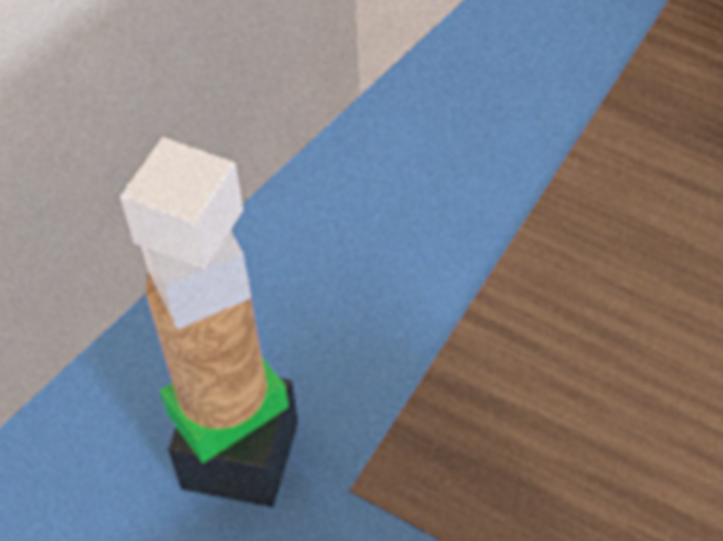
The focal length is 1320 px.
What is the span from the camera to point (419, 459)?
0.575 meters

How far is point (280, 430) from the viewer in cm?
54.9

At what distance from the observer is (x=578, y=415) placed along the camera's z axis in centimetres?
58.4

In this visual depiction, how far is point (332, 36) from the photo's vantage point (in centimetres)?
121.4

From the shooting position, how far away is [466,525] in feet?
1.830

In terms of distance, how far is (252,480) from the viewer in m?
0.547

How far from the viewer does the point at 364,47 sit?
1.733 metres
